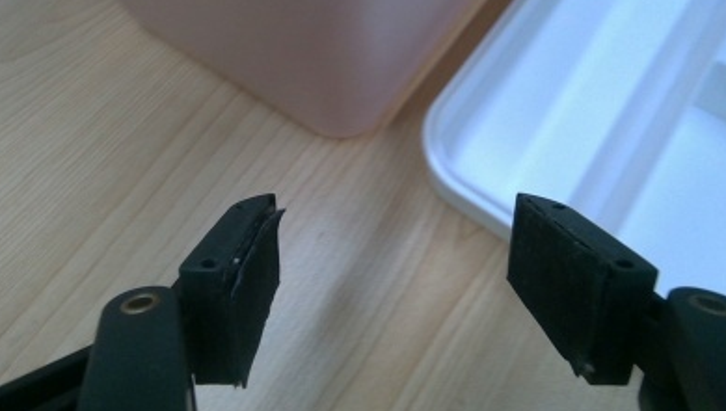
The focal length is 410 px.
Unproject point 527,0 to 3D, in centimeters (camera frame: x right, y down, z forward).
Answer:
(8.3, -10.3, 20.3)

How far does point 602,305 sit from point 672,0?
21.8 cm

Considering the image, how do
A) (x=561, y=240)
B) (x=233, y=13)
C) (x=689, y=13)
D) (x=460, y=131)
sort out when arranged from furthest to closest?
(x=689, y=13)
(x=460, y=131)
(x=233, y=13)
(x=561, y=240)

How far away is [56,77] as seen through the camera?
0.19 m

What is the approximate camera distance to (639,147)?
182 millimetres

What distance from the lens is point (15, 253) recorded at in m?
0.17

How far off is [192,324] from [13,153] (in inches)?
7.05

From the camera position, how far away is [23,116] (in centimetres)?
18.7

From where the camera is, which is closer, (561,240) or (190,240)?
(561,240)

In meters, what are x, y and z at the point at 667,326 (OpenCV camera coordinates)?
(0.048, 0.019, 0.064)

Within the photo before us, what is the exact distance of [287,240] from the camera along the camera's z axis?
0.554 feet

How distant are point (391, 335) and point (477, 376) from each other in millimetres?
35

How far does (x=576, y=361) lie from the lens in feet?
0.26

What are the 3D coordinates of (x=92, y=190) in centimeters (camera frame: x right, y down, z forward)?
(-12.1, -0.7, 17.6)

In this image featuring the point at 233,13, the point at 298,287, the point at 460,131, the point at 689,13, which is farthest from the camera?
the point at 689,13

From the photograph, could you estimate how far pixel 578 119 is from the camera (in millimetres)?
186

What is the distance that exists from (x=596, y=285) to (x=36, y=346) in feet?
0.64

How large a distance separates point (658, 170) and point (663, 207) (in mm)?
17

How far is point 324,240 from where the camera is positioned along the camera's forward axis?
0.17 metres

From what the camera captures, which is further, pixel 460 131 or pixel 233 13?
pixel 460 131

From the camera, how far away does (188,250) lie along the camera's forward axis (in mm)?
168

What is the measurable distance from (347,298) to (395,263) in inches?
0.95

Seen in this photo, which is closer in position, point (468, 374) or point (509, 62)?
point (468, 374)
